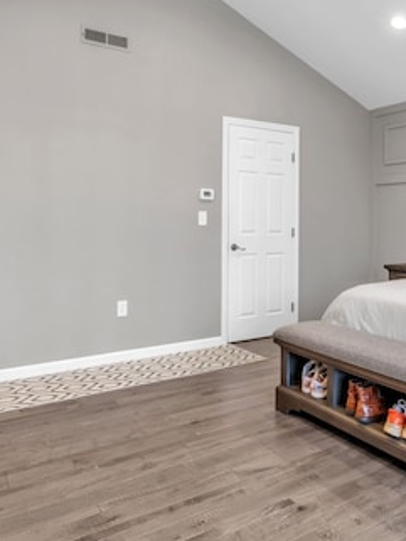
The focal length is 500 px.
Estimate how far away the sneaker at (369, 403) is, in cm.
229.9
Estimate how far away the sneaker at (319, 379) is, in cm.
260.4
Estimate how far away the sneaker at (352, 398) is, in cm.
238.9
